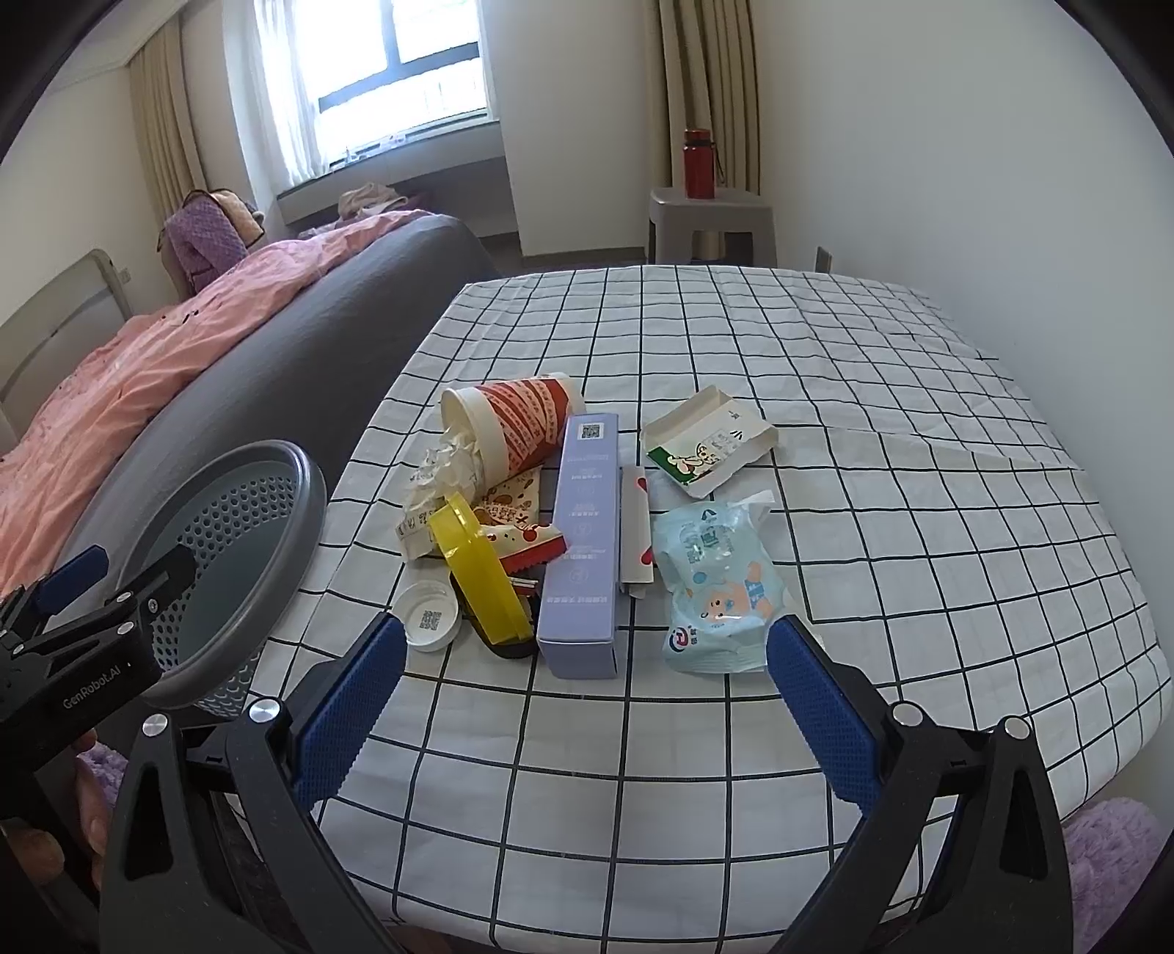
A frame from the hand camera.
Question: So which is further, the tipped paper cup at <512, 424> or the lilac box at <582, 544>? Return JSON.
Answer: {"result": "tipped paper cup"}

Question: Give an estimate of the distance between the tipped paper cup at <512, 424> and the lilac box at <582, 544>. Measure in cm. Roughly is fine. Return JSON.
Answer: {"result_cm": 9}

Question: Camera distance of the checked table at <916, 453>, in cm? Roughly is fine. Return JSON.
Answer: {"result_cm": 28}

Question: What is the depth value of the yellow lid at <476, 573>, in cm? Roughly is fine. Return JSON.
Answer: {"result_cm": 17}

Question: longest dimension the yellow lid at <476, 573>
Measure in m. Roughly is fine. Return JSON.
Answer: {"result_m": 0.07}

